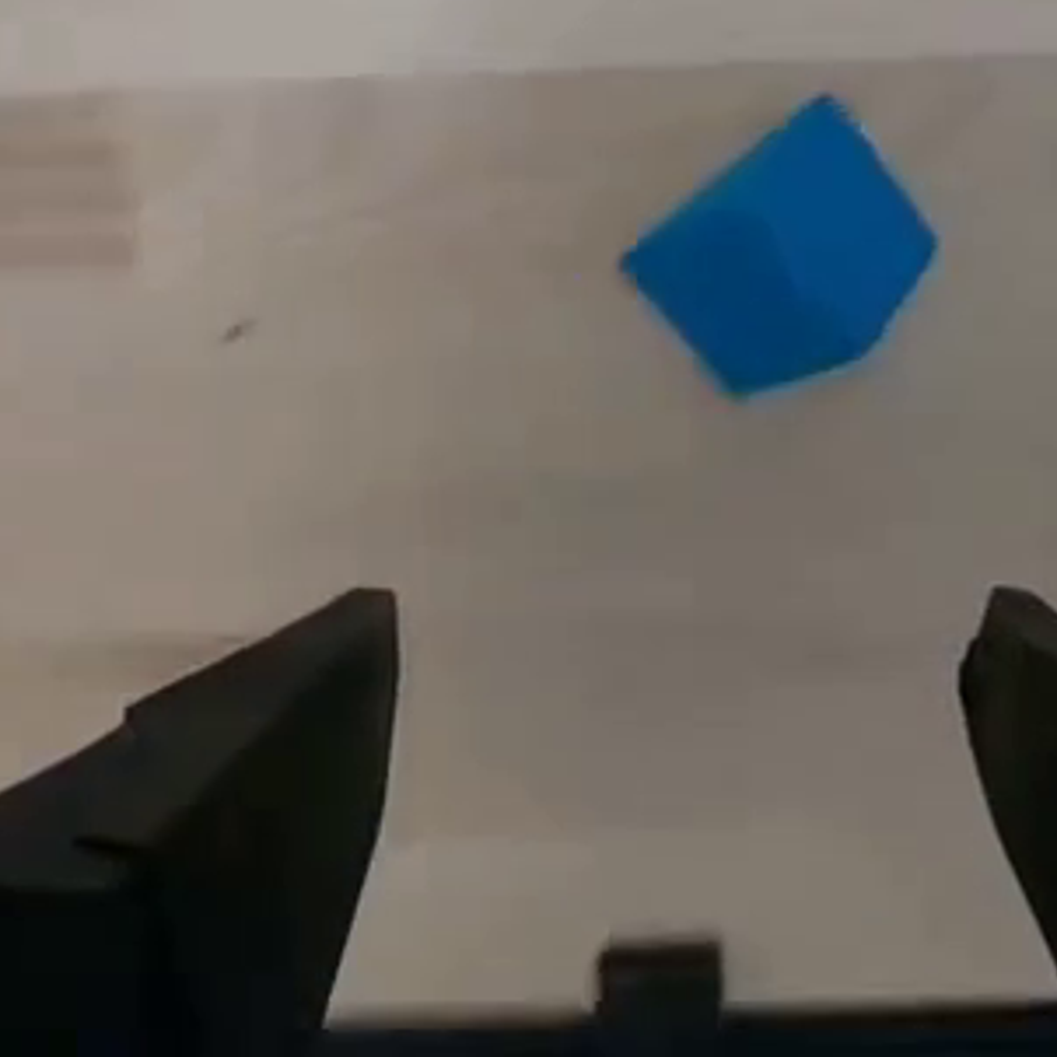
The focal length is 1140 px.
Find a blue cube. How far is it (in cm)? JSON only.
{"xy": [782, 243], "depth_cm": 17.0}
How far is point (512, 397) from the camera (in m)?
0.19
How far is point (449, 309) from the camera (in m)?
0.18
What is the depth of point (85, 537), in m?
0.20
